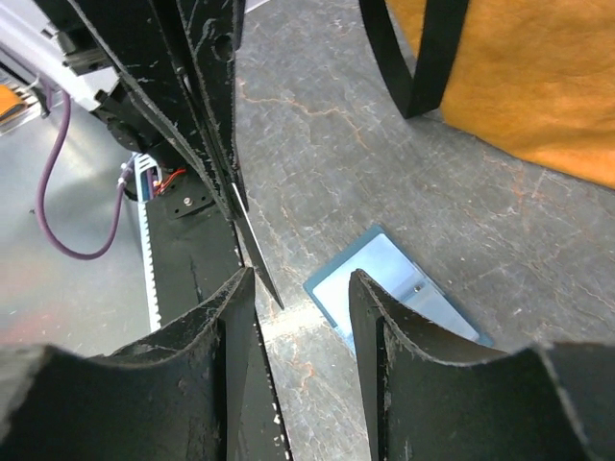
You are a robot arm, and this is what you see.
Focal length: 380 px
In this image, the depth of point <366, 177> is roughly 43.2 centimetres.
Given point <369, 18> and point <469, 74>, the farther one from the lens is point <369, 18>.
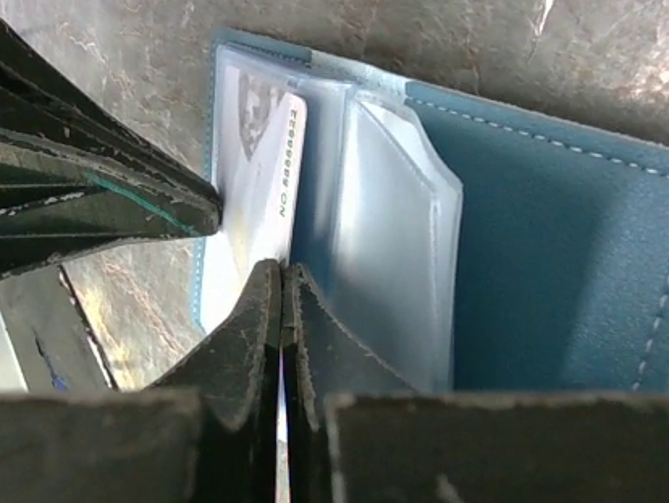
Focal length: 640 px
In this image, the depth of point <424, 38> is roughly 13.5 centimetres.
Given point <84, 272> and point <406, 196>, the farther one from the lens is point <84, 272>.
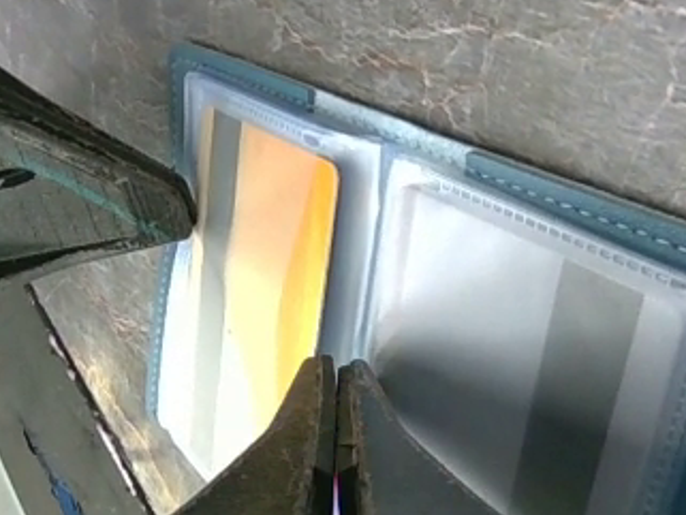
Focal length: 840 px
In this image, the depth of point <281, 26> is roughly 17.0 centimetres.
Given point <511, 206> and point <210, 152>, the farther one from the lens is point <210, 152>.
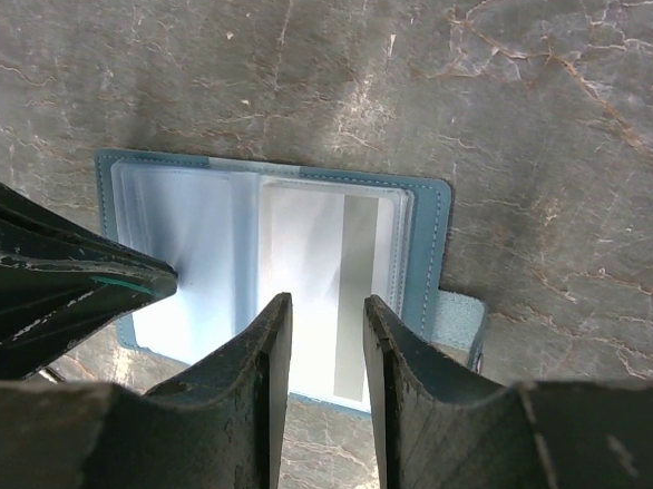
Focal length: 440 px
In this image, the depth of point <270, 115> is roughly 17.6 centimetres.
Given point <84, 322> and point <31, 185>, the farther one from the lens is point <31, 185>.
